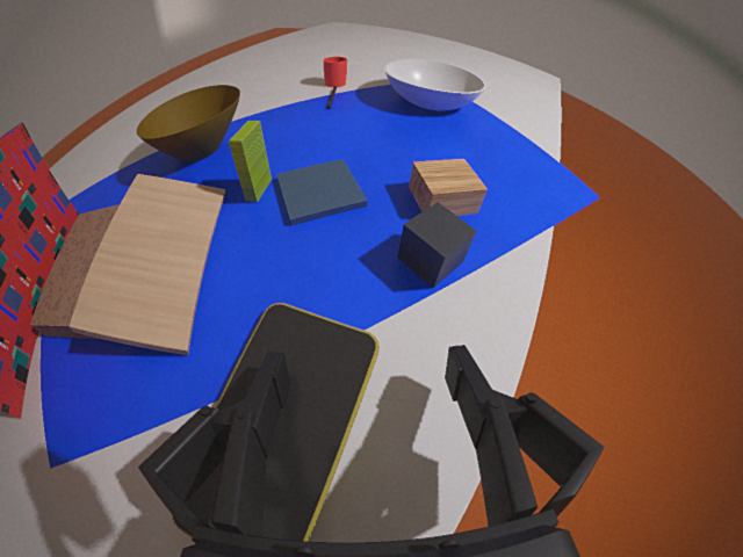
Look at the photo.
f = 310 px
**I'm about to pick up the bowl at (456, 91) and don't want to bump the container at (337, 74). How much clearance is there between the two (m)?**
0.06 metres

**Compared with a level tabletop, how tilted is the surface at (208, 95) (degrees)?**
64 degrees

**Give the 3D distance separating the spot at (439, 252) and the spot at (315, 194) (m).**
0.11 metres

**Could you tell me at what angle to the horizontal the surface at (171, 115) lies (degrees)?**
60 degrees

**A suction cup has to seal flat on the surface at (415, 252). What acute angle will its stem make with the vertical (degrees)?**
90 degrees

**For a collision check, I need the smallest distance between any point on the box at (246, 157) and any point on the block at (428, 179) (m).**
0.11 metres

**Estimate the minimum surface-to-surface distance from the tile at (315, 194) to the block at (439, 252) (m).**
0.05 metres

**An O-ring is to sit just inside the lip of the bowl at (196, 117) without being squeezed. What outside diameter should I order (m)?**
0.11 metres

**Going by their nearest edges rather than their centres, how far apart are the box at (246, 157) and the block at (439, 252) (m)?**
0.12 metres

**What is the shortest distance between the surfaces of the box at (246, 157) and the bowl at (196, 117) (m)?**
0.05 metres

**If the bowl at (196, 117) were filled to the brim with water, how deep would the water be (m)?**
0.05 metres

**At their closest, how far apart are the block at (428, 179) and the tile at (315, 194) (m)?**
0.04 metres

